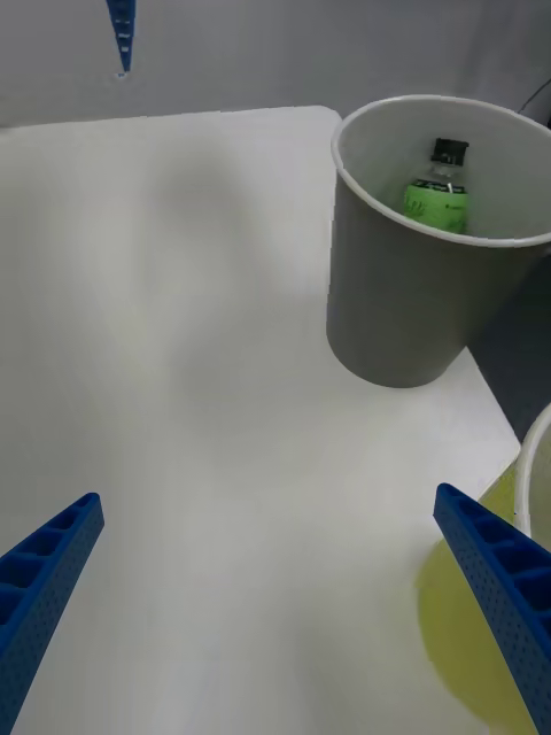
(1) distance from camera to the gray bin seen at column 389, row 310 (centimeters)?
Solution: 40.3cm
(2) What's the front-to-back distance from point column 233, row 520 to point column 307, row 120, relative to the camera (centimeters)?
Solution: 40.4cm
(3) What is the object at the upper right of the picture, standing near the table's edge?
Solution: A grey bin
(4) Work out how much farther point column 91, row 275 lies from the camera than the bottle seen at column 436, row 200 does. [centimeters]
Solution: 15.8cm
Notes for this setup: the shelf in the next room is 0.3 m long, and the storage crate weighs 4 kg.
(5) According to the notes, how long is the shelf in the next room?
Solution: The shelf in the next room is 0.3 m long.
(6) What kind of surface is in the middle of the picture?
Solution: It is a plain, smooth white tabletop with rounded corners.
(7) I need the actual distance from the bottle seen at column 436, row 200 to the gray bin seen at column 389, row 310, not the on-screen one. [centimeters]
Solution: 12.4cm
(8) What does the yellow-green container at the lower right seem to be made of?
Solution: It seems to be made of plastic.
